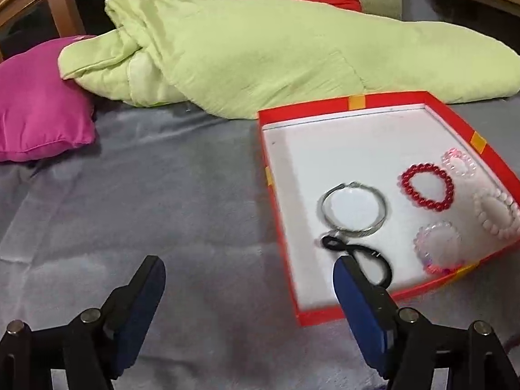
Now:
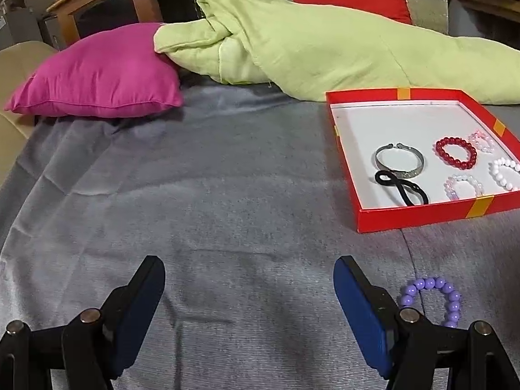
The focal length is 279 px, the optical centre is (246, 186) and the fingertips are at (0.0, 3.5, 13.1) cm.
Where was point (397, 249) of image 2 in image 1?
[349, 346]
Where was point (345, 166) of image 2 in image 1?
[280, 230]
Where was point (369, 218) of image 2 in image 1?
[309, 320]
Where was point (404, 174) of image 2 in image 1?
[359, 233]
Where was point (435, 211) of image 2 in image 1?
[400, 291]
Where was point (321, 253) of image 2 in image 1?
[252, 361]
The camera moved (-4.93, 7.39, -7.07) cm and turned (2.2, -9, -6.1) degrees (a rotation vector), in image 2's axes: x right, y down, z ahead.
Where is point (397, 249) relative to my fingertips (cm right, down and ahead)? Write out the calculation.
In image 1: (349, 346)
Lens distortion: too large to triangulate
Depth by eye ≈ 21.8 cm
Right of the camera ≈ 13.5 cm
Down from the camera ≈ 5.5 cm
From the fingertips = (right, down, depth) − fingertips = (13.5, 5.5, 21.8) − (0.0, 3.5, 13.1) = (13.5, 2.0, 8.7) cm
Between the fingers? no
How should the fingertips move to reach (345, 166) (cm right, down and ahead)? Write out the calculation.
In image 1: (280, 230)
Lens distortion: small
With the camera's turn undone = (280, 230) rotated by (-2.2, 9, 6.1) degrees = (320, 248)
Parallax in y = 248 − 166 = 82 px
Pixels from centre = 248 − 186 = 62 px
Depth = (focal length × move down − pixels from centre × move ahead) / parallax = (279 × 7.39 − 62 × (-7.07)) / 82 = (2061.81 − (-438.34)) / 82 = 2500.15 / 82 = 30.5 cm
Right of the camera ≈ 11.3 cm
Down from the camera ≈ -2.4 cm
From the fingertips = (right, down, depth) − fingertips = (11.3, -2.4, 30.5) − (0.0, 3.5, 13.1) = (11.3, -5.9, 17.4) cm
Between the fingers? no
